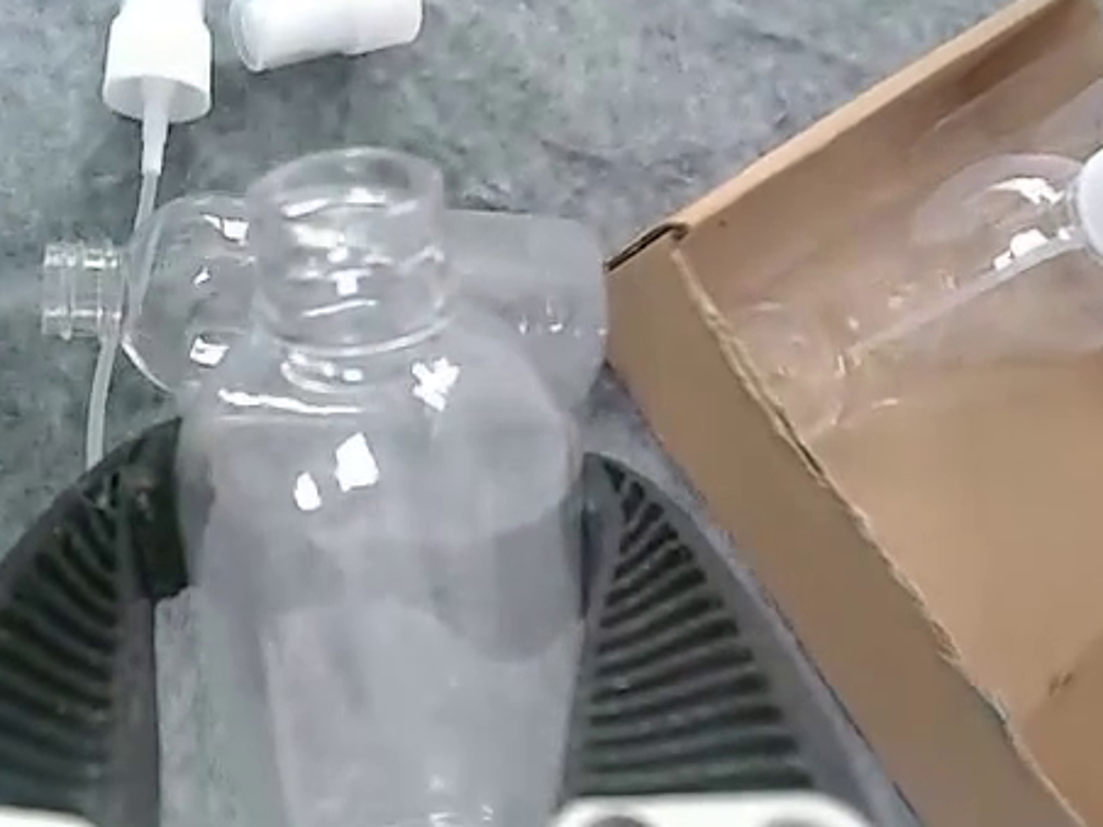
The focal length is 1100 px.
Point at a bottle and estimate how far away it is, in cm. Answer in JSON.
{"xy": [442, 574], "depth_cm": 11.7}
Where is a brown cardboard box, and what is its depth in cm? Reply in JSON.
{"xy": [962, 557], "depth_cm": 28.7}
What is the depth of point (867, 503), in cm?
28.5
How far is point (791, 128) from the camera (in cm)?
31.6
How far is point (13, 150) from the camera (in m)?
0.247
